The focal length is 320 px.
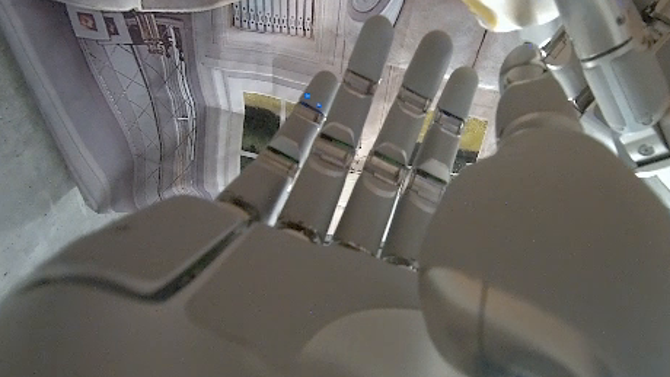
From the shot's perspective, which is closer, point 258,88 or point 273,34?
point 273,34

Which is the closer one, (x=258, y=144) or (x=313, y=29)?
(x=313, y=29)

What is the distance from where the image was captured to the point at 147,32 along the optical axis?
61.0 centimetres

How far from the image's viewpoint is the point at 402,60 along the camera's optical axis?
1.944 ft

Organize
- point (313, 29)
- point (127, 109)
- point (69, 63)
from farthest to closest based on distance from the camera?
point (127, 109) → point (69, 63) → point (313, 29)

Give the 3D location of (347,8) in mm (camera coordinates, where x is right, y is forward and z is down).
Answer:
(24, 547, -287)

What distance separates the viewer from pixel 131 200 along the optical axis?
2.824 feet

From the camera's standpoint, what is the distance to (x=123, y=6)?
22.32 inches

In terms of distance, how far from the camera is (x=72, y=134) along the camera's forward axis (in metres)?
0.751

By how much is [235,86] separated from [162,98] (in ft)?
0.505

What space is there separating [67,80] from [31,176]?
262 mm

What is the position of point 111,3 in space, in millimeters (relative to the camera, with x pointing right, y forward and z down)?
(-343, 563, -271)

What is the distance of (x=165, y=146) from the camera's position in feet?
2.524

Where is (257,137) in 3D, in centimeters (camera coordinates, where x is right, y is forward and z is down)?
(-15.5, 70.7, -10.0)

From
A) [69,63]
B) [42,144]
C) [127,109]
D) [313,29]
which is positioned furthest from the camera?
[42,144]

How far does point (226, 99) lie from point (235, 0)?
0.605 feet

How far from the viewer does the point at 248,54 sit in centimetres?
61.5

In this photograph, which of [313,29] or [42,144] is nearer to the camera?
[313,29]

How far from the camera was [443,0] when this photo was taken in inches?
20.28

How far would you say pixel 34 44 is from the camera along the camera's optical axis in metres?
0.617

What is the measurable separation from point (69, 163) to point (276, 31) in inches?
22.31

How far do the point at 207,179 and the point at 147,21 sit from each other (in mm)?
299

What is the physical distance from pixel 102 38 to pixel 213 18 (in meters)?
0.187
